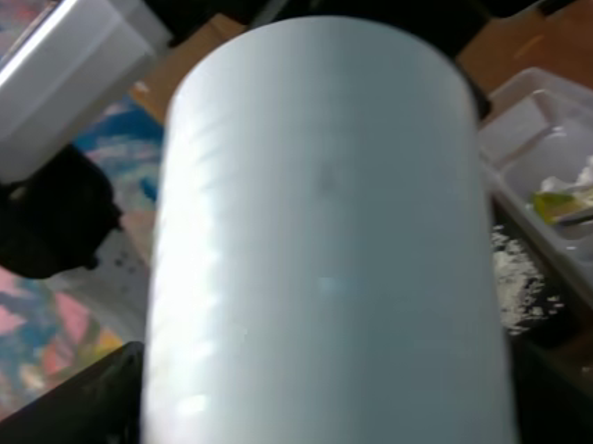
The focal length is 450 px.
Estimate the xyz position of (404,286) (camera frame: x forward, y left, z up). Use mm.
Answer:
(70, -17, -10)

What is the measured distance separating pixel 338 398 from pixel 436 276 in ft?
0.083

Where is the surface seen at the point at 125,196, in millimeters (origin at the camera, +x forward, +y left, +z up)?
(1040, 386, 59)

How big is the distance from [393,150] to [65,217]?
0.338 meters

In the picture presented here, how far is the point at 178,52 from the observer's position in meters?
0.867

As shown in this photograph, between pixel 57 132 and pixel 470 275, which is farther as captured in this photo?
pixel 57 132

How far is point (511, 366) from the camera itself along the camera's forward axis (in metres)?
0.085

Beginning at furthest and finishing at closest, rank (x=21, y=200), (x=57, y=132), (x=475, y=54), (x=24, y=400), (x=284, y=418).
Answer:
(x=24, y=400) → (x=475, y=54) → (x=21, y=200) → (x=57, y=132) → (x=284, y=418)

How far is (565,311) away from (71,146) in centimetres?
46.7

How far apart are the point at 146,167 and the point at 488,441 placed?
103.0 centimetres

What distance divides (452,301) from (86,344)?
56.56 inches

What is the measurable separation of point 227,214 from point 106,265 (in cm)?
34.2

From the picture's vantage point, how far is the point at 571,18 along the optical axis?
802 millimetres

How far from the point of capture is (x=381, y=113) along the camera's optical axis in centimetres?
7.9

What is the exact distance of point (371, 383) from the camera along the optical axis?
64 millimetres

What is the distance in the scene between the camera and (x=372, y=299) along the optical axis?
6.8 centimetres

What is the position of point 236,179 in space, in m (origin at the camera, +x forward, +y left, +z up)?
(0.078, 0.010, 0.007)

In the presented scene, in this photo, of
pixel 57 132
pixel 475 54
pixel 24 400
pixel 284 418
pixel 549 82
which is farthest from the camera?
pixel 24 400

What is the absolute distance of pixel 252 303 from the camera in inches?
2.73

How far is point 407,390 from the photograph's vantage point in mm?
65

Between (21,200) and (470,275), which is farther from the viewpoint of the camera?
(21,200)

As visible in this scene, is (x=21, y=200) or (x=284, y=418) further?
(x=21, y=200)

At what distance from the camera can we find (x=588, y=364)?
37.7 centimetres
